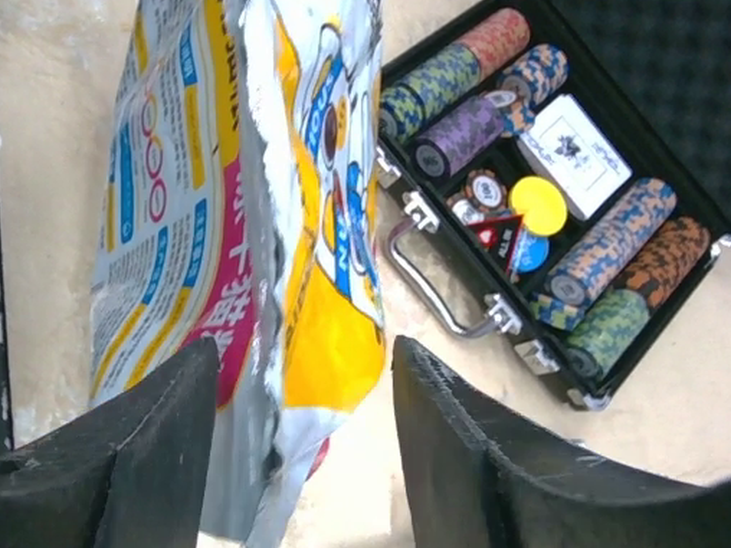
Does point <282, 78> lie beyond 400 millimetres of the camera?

No.

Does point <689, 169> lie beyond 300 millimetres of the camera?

Yes.

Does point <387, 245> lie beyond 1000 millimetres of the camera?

No.

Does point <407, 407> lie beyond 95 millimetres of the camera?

Yes.

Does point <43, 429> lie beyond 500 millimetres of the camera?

No.

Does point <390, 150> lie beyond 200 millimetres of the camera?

Yes.

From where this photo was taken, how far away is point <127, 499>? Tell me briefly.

Roughly 74 millimetres from the viewpoint.

